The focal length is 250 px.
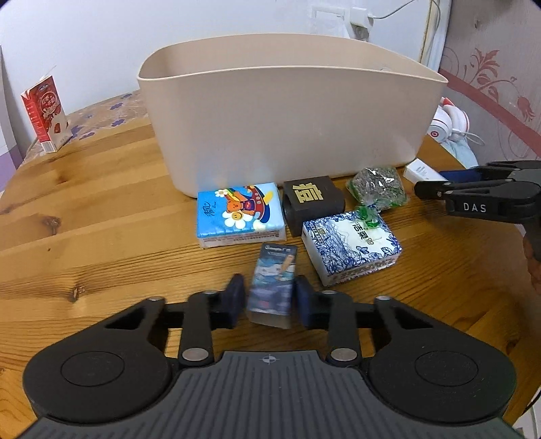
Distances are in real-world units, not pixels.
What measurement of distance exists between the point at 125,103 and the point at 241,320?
478mm

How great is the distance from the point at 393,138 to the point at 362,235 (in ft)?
0.358

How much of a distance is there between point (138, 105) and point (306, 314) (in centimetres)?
46.7

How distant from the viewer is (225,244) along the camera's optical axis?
0.187m

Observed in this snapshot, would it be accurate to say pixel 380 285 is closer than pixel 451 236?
Yes

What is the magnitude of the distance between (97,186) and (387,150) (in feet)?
1.034

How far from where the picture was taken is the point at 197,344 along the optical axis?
6.5 cm

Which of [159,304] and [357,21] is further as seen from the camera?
[357,21]

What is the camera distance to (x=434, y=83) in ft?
0.538

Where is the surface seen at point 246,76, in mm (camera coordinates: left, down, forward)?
(13, -86, 132)

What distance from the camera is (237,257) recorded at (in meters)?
0.186

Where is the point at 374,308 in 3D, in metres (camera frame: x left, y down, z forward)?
(-0.042, 0.035, 0.090)

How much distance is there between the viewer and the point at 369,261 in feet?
0.512

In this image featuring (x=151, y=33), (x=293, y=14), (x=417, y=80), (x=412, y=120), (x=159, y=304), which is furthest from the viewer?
(x=293, y=14)

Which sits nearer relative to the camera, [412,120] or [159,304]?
[159,304]

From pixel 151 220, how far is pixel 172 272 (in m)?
0.060

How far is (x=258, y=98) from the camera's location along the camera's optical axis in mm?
147

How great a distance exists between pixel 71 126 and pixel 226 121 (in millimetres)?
452

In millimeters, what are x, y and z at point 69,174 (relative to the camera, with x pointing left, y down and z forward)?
(271, -62, 260)

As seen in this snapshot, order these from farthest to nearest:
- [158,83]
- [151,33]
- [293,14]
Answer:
[293,14] → [151,33] → [158,83]

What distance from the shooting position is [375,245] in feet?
0.536

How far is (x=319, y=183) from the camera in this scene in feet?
0.633

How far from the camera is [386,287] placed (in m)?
0.170
